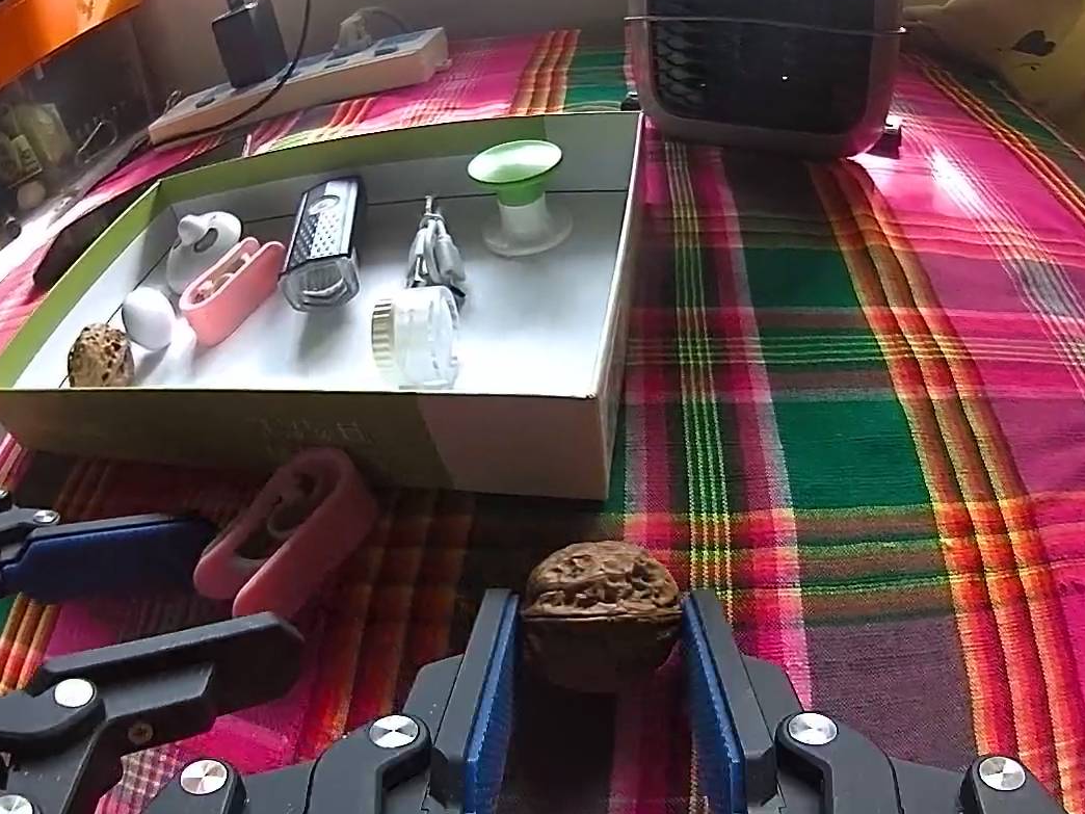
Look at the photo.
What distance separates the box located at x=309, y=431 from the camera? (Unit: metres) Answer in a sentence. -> The range from the camera to the box located at x=309, y=431 is 0.139 m.
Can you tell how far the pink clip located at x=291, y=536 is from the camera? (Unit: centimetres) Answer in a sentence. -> From the viewpoint of this photo, the pink clip located at x=291, y=536 is 12.9 cm away.
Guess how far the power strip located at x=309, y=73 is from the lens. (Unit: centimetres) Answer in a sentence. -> Seen from the camera, the power strip located at x=309, y=73 lies at a depth of 37.2 cm.
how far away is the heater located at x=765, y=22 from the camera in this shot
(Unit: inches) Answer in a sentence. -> Relative to the camera, the heater located at x=765, y=22 sits at a depth of 8.0 in.
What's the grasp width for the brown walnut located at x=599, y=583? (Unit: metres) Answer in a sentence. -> The real-world width of the brown walnut located at x=599, y=583 is close to 0.028 m.
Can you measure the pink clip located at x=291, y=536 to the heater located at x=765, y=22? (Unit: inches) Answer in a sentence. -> A string stretched from the pink clip located at x=291, y=536 to the heater located at x=765, y=22 would measure 9.4 in.
